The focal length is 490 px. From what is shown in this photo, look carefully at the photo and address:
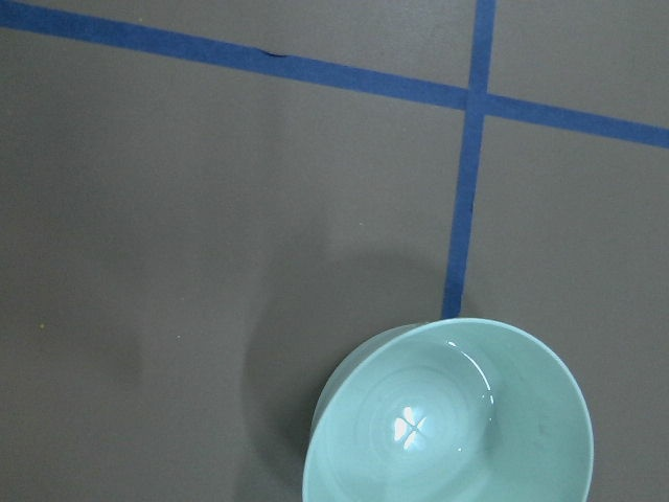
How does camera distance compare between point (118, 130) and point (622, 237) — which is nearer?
point (118, 130)

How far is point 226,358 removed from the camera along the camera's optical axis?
0.681 ft

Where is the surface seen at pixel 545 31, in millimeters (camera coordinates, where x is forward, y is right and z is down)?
(229, 100, -105)

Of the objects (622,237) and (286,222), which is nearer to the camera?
(286,222)

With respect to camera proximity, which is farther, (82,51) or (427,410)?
(427,410)

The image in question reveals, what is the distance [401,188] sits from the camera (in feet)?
0.720

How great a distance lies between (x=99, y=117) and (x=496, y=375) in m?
0.203

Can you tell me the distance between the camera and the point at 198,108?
0.651 feet

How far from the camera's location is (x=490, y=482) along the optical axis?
22.9 cm

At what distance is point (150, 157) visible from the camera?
0.196 metres

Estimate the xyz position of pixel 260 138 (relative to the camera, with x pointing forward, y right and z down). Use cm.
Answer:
(20.5, -3.1, -4.8)

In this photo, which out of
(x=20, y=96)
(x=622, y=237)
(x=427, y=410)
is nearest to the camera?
(x=20, y=96)

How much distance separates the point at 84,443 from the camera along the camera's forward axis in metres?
0.197

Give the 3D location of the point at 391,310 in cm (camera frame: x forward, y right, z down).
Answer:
(22.2, 2.6, 2.6)

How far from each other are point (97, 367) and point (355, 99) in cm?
15.6

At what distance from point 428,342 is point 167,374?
0.114m

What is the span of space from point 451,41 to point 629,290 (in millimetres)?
156

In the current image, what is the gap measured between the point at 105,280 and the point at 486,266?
169mm

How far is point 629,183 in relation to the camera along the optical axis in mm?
246

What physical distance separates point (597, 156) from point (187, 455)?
23.8cm

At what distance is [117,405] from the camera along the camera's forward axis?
0.199 metres

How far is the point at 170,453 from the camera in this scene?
0.205 meters

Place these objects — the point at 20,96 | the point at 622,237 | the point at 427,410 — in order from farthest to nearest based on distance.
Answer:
the point at 622,237
the point at 427,410
the point at 20,96
